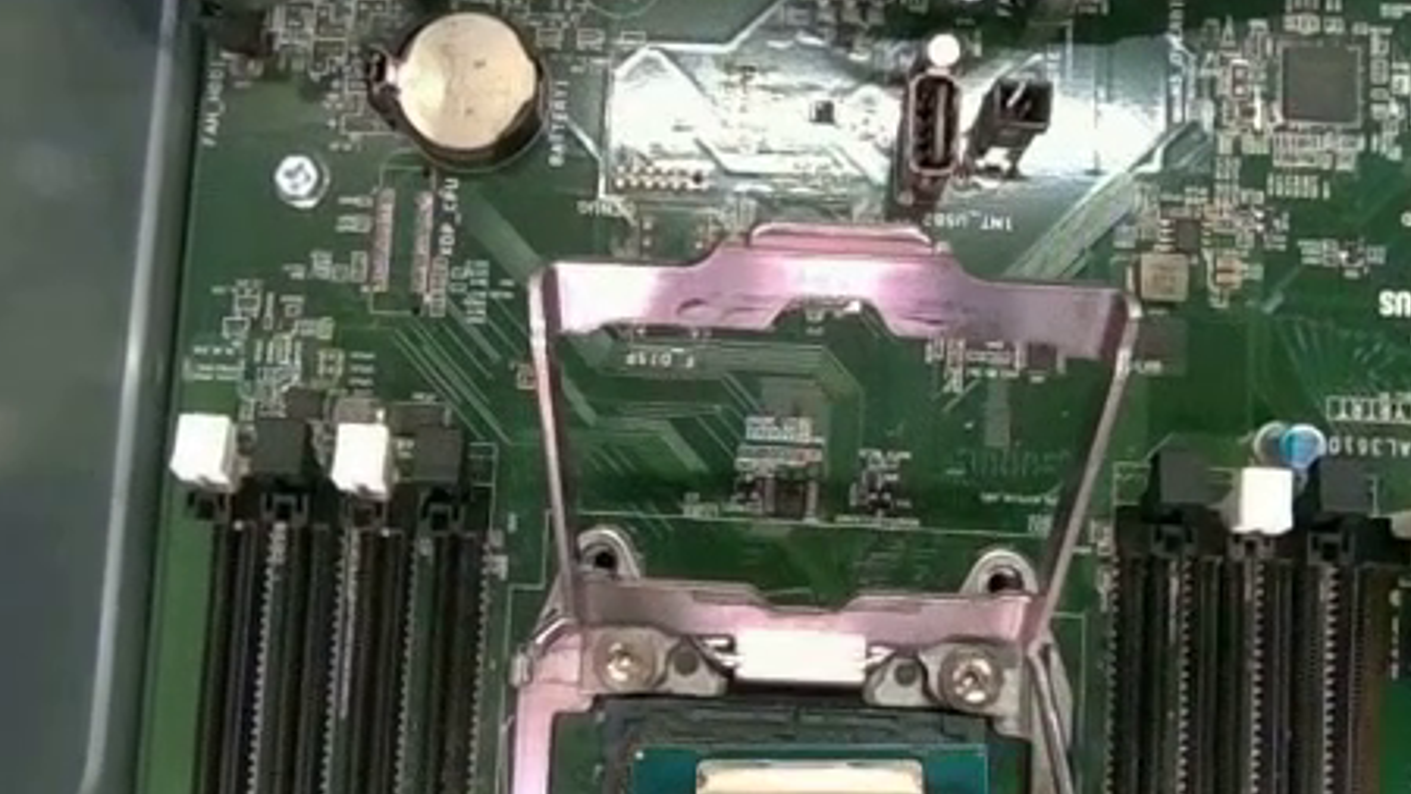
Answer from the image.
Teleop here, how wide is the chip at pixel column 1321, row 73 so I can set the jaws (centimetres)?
Roughly 1.1cm
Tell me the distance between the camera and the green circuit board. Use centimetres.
Roughly 17.9cm
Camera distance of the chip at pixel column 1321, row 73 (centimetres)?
Roughly 18.0cm
